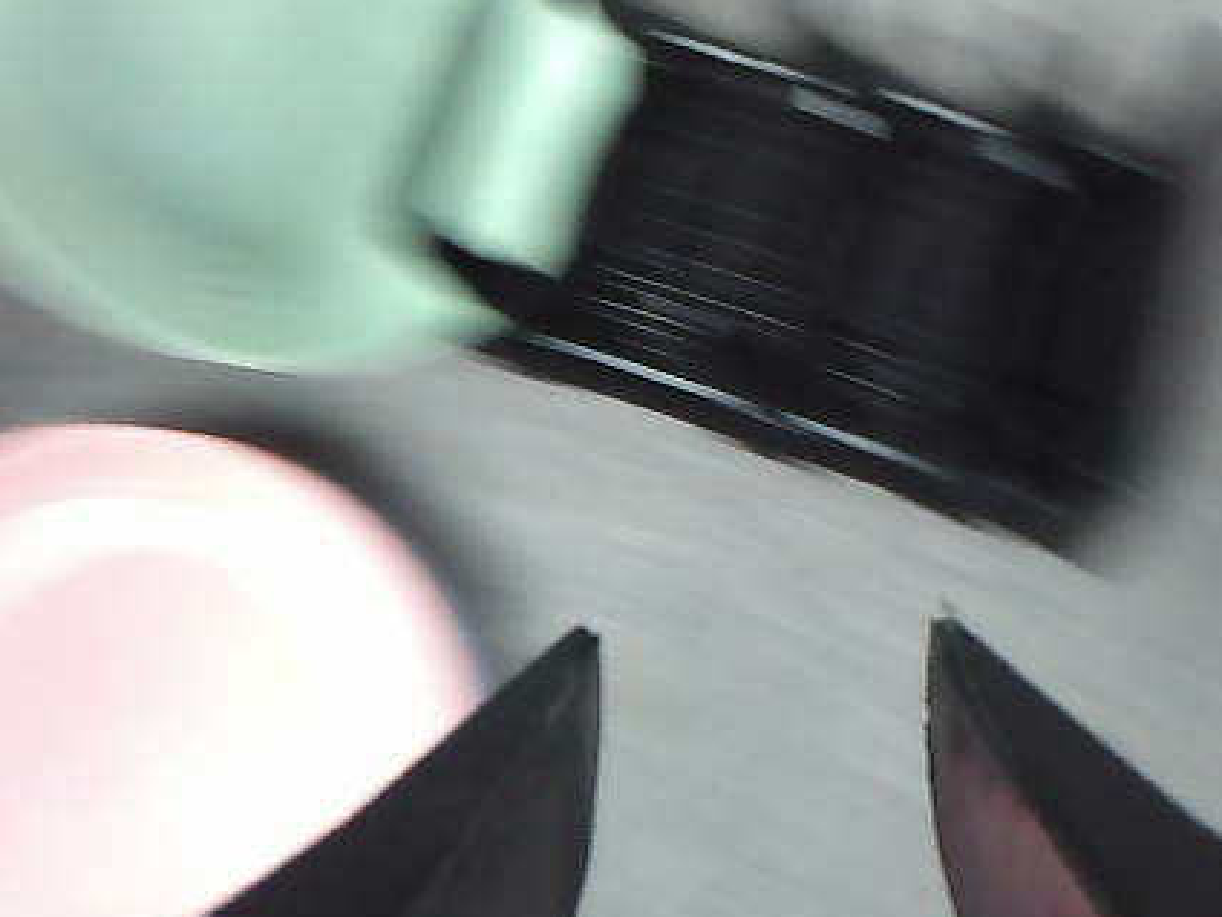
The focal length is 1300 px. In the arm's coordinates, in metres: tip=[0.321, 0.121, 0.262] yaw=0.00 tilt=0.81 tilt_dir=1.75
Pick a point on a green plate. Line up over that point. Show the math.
Green plate: at (162, 15)
Where the gripper would land: (911, 839)
Offset right in the picture ≈ -0.175 m
Offset up in the picture ≈ 0.188 m
Picture right, in the arm's axes = (cos(yaw), sin(yaw)) = (cos(0.00), sin(0.00)) = (1.000, 0.000)
Picture up, in the arm's axes = (-sin(yaw), cos(yaw)) = (0.000, 1.000)
Move = offset right × picture right + offset up × picture up = -0.175 × (1.000, 0.000) + 0.188 × (0.000, 1.000) = (-0.175, 0.188) m
New position = tip + move = (0.321, 0.121) + (-0.175, 0.188) = (0.146, 0.309) m
Distance to move = √((-0.175)² + 0.188²) = 0.257 m
Lined up to begin with (within 0.02 m)? 0.257 ≥ 0.02, so no
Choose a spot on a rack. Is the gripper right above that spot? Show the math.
Rack: at (880, 286)
Where the gripper would land: (911, 839)
Offset right in the picture ≈ -0.001 m
Offset up in the picture ≈ 0.144 m
Picture right, in the arm's axes = (cos(yaw), sin(yaw)) = (cos(0.00), sin(0.00)) = (1.000, 0.000)
Picture up, in the arm's axes = (-sin(yaw), cos(yaw)) = (0.000, 1.000)
Move = offset right × picture right + offset up × picture up = -0.001 × (1.000, 0.000) + 0.144 × (0.000, 1.000) = (-0.001, 0.144) m
New position = tip + move = (0.321, 0.121) + (-0.001, 0.144) = (0.320, 0.265) m
Distance to move = √((-0.001)² + 0.144²) = 0.144 m
Lined up (within 0.02 m)? 0.144 ≥ 0.02, so no
